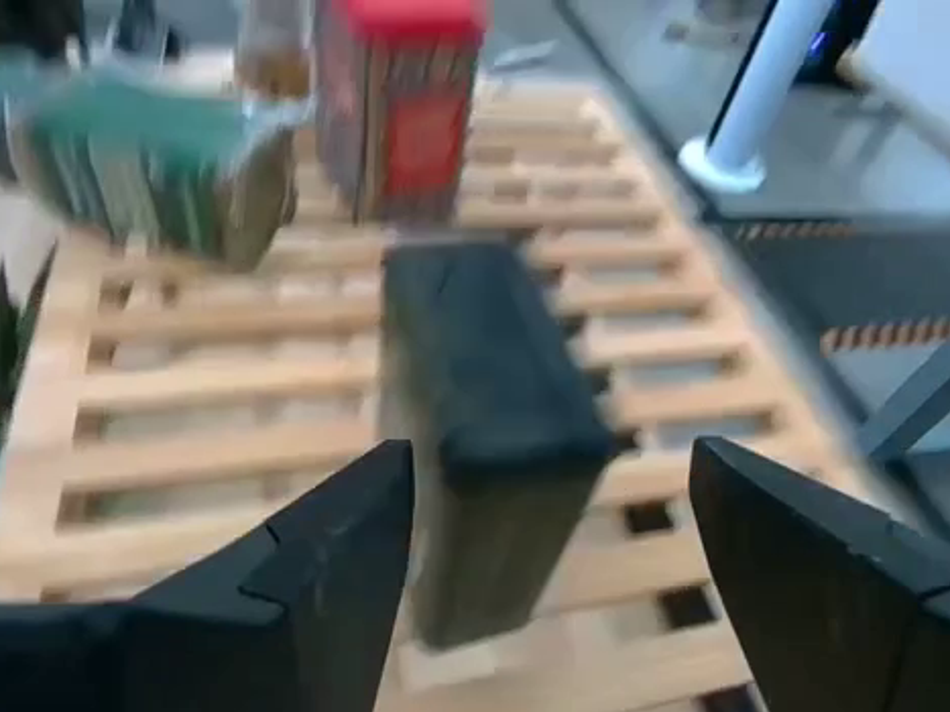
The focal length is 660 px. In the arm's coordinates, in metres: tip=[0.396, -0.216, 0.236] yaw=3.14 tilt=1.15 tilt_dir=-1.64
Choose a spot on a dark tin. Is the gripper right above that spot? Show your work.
Dark tin: pixel (493, 426)
Going straight down, the gripper lands at: (544, 502)
Offset right in the image ≈ -0.010 m
Offset up in the image ≈ 0.008 m
Image right, in the arm's axes = (cos(yaw), sin(yaw)) = (cos(3.14), sin(3.14)) = (-1.000, 0.002)
Image up, in the arm's axes = (-sin(yaw), cos(yaw)) = (-0.002, -1.000)
Move = offset right × image right + offset up × image up = -0.010 × (-1.000, 0.002) + 0.008 × (-0.002, -1.000) = (0.010, -0.008) m
Target = tip + move = (0.396, -0.216) + (0.010, -0.008) = (0.406, -0.224) m
Length of the move = √(0.010² + (-0.008)²) = 0.013 m
Lined up (within 0.02 m)? 0.013 < 0.02, so yes
